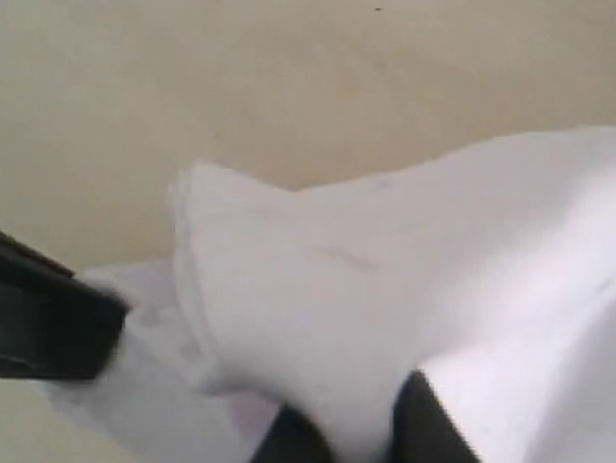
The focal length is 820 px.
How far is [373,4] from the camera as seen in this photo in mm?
328

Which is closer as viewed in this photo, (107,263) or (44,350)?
(44,350)

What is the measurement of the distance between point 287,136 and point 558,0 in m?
0.114

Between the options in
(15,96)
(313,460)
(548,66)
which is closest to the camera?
(313,460)

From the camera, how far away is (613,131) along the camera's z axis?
0.266 meters

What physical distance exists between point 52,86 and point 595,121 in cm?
22.6

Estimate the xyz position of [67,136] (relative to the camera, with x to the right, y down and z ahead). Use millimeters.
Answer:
(-100, -40, 351)

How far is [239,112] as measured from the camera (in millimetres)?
329

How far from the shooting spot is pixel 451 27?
0.313 m

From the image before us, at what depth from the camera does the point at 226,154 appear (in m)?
0.324

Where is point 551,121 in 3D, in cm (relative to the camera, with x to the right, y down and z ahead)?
(8.6, -3.9, 28.7)

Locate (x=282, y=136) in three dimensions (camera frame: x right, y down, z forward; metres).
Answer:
(-0.010, -0.037, 0.319)

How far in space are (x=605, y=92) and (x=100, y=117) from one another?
20.1 centimetres

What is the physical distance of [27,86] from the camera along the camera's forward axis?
367 mm

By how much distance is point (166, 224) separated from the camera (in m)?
0.321

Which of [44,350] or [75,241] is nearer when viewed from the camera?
[44,350]

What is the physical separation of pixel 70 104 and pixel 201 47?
0.061m

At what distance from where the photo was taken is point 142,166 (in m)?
0.334

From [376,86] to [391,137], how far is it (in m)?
0.024

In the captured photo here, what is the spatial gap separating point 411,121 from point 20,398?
177 mm

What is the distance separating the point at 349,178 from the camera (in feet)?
0.998

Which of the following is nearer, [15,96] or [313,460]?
[313,460]

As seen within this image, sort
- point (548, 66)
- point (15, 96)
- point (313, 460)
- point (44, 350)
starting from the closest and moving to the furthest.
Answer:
1. point (313, 460)
2. point (44, 350)
3. point (548, 66)
4. point (15, 96)
